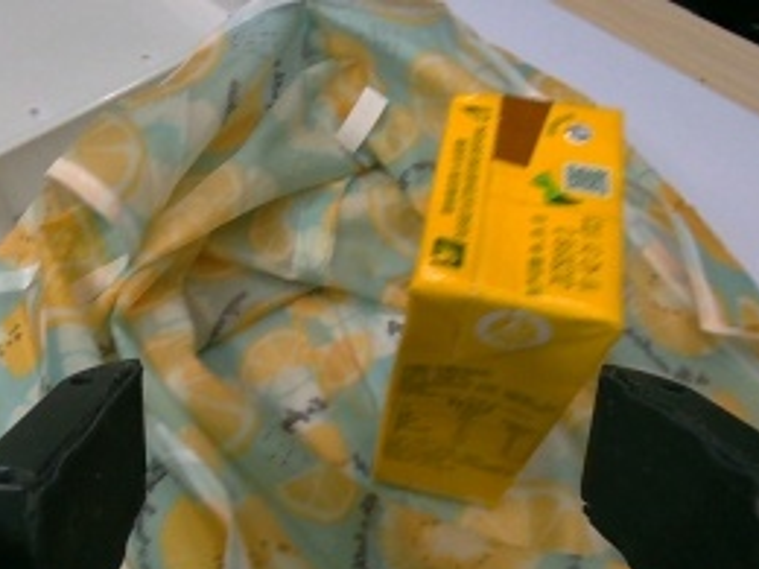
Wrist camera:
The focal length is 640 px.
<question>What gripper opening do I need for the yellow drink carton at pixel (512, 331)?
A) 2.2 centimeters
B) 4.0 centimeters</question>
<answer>B</answer>
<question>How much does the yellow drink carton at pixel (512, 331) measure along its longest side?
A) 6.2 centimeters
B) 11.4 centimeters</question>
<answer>B</answer>
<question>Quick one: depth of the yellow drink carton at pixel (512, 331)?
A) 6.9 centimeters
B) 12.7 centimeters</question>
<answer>B</answer>
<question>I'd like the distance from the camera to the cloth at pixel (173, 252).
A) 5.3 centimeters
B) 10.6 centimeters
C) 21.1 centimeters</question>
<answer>C</answer>
